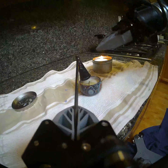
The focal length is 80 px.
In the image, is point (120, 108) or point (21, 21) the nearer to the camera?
point (120, 108)

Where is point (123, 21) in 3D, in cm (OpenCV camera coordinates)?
(9.8, -15.2, 17.9)

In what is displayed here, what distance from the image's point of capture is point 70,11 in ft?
1.87

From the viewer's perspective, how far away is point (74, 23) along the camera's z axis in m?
0.63

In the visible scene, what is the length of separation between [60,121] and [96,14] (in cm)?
100.5

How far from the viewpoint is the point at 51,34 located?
0.55 m

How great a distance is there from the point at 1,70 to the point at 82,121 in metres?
0.62

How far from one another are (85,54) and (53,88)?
20.11 inches

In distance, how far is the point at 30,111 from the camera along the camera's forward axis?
0.19 metres

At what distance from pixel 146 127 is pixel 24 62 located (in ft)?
4.77

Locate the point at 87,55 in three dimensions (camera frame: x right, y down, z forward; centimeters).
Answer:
(2.9, -23.0, 65.8)

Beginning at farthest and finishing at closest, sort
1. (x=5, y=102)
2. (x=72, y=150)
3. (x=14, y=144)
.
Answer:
1. (x=5, y=102)
2. (x=14, y=144)
3. (x=72, y=150)

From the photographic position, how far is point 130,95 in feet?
0.67

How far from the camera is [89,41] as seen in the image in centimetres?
80.2

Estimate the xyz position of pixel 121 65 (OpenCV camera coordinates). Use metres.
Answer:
(0.169, -0.080, 0.366)

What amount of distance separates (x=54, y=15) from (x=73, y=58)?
0.35 meters

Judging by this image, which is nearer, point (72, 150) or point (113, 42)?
point (72, 150)

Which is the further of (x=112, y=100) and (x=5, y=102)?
(x=5, y=102)

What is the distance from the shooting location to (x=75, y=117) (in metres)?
0.09

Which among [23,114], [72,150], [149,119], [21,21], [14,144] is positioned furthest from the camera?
[149,119]

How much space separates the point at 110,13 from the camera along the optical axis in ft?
2.83

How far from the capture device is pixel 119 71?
322 millimetres

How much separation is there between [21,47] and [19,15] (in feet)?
0.67
